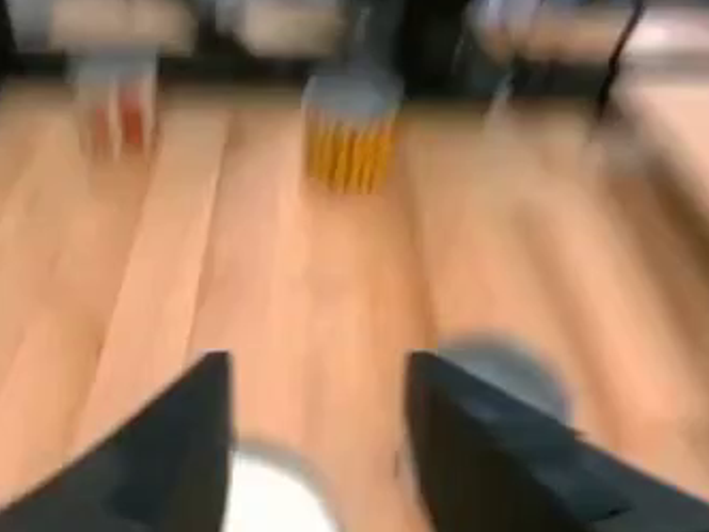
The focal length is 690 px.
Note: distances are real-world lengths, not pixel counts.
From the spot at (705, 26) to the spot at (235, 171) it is 19 in.
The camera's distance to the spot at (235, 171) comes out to 19 in.
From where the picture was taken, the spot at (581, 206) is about 19 in away.
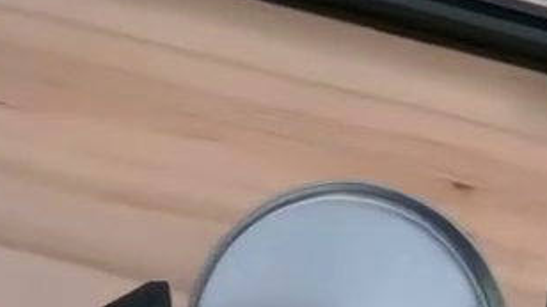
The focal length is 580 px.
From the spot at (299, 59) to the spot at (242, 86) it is 1 in.
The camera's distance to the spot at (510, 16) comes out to 10 in.
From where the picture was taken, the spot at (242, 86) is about 10 in away.
